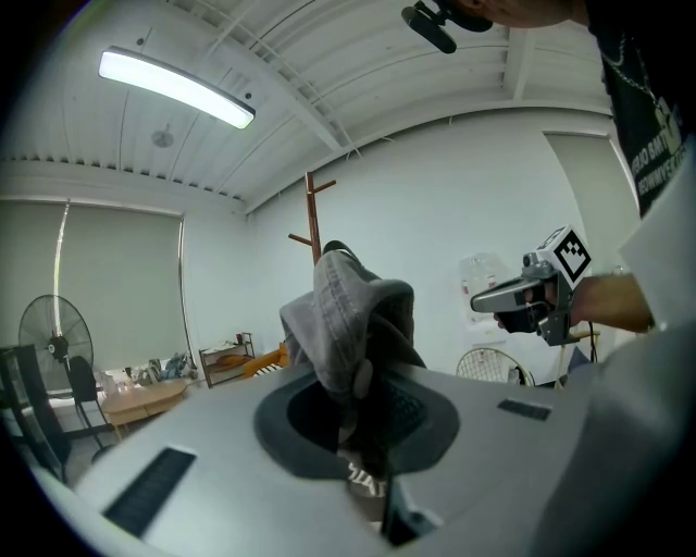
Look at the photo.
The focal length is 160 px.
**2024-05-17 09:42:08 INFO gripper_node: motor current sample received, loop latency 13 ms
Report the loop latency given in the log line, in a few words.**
13 ms

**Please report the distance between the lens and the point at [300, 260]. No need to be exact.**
7 feet

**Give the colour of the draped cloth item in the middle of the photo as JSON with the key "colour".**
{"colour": "grey"}

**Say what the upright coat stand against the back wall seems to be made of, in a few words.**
Brown wood

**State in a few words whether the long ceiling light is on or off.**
Switched on

